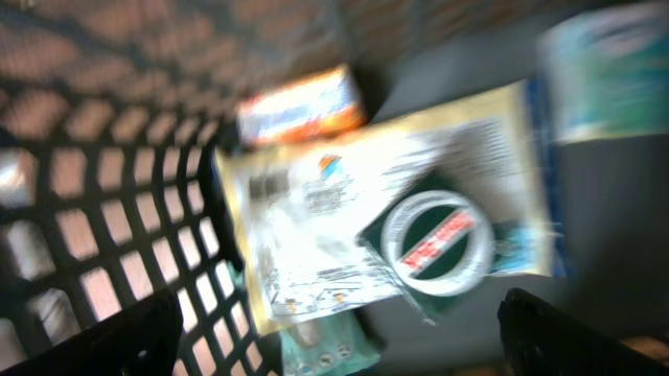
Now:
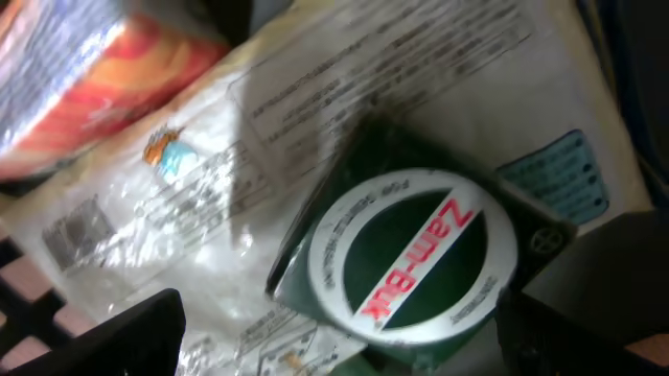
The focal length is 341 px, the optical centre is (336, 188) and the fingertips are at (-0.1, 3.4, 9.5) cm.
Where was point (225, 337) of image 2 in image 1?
[311, 270]
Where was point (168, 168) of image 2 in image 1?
[326, 172]
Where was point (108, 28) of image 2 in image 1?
[345, 104]
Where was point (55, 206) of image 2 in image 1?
[262, 167]
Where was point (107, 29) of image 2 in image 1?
[344, 105]
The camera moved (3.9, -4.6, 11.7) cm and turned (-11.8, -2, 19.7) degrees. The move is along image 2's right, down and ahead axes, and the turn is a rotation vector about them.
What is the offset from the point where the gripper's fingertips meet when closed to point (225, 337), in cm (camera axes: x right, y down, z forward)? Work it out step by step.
Same point in image 1: (311, 270)
Lens distortion: small
Without the rotation = (311, 270) rotated by (11.8, 2, -19.7) degrees = (340, 201)
Parallax in y = 201 − 337 = -136 px
Pixels from centre = 201 − 188 = 13 px
Depth = (focal length × move down − pixels from centre × move ahead) ÷ parallax = (341 × (-4.6) − 13 × 11.7) ÷ (-136) = (-1568.6 − 152.1) ÷ (-136) = -1720.7 ÷ (-136) = 12.7 cm
Right of the camera = (x − centre x) × depth ÷ focal length = (225 − 336) × 12.7 ÷ 341 = -4.1 cm
Down from the camera = (y − centre y) × depth ÷ focal length = (337 − 188) × 12.7 ÷ 341 = 5.5 cm
Offset = (right, down, depth) − fingertips = (-4.1, 5.5, 12.7) − (-0.1, 3.4, 9.5) = (-4.0, 2.1, 3.2) cm
If I closed now, would that point be between the fingertips? no
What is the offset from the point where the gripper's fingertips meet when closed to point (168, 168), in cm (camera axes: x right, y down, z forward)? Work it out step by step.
Same point in image 1: (326, 172)
Lens distortion: small
Without the rotation = (326, 172) rotated by (11.8, 2, -19.7) degrees = (320, 104)
Parallax in x = 320 − 168 = 152 px
Pixels from centre = 320 − 336 = -16 px
Depth = (focal length × move right − pixels from centre × move ahead) ÷ parallax = (341 × 3.9 − (-16) × 11.7) ÷ 152 = (1329.9 − (-187.2)) ÷ 152 = 1517.1 ÷ 152 = 10.0 cm
Right of the camera = (x − centre x) × depth ÷ focal length = (168 − 336) × 10.0 ÷ 341 = -4.9 cm
Down from the camera = (y − centre y) × depth ÷ focal length = (168 − 188) × 10.0 ÷ 341 = -0.6 cm
Offset = (right, down, depth) − fingertips = (-4.9, -0.6, 10.0) − (-0.1, 3.4, 9.5) = (-4.8, -4.0, 0.5) cm
If I closed now, would that point be between the fingertips? no
